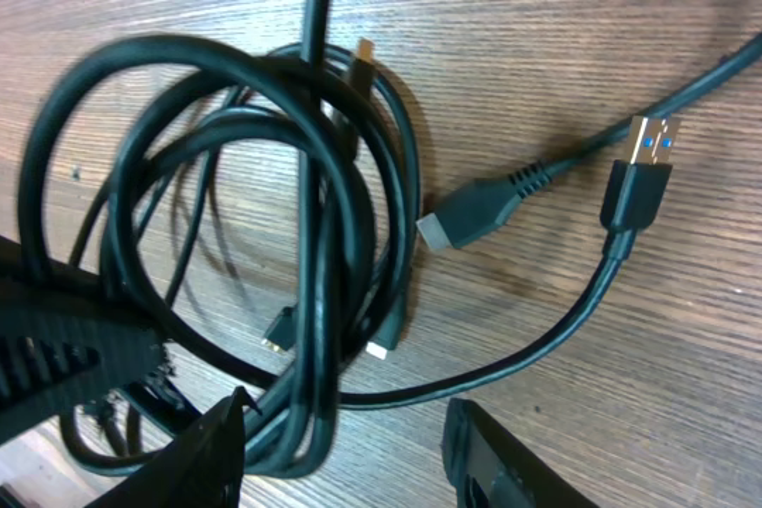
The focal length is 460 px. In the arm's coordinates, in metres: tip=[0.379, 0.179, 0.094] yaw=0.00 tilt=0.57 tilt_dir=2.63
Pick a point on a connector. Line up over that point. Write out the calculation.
Connector: at (476, 209)
Where the gripper would land: (478, 303)
Error right in the picture ≈ 0.000 m
Error up in the picture ≈ 0.039 m
Picture right, in the arm's axes = (cos(yaw), sin(yaw)) = (cos(0.00), sin(0.00)) = (1.000, 0.000)
Picture up, in the arm's axes = (-sin(yaw), cos(yaw)) = (0.000, 1.000)
Move = error right · picture right + error up · picture up = 0.000 · (1.000, 0.000) + 0.039 · (0.000, 1.000) = (0.000, 0.039) m
New position = tip + move = (0.379, 0.179) + (0.000, 0.039) = (0.379, 0.218) m
Length of the move = √(0.000² + 0.039²) = 0.039 m
Lined up to begin with (within 0.02 m)? 0.039 ≥ 0.02, so no
